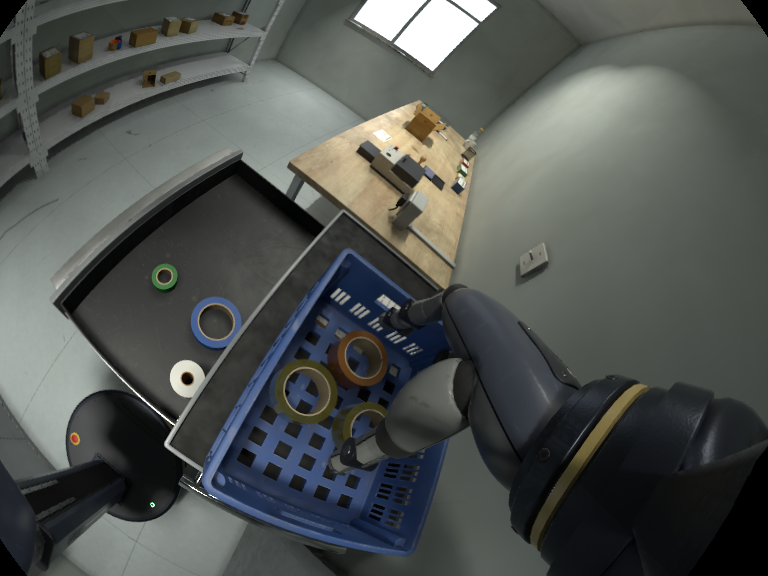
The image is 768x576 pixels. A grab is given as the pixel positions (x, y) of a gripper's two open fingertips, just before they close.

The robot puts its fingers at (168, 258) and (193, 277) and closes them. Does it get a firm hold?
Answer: No

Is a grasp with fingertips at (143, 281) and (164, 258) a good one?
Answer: No

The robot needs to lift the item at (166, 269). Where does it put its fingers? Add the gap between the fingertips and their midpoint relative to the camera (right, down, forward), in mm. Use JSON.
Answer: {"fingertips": [[149, 283], [181, 275]], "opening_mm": 80, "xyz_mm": [-478, -18, 473]}

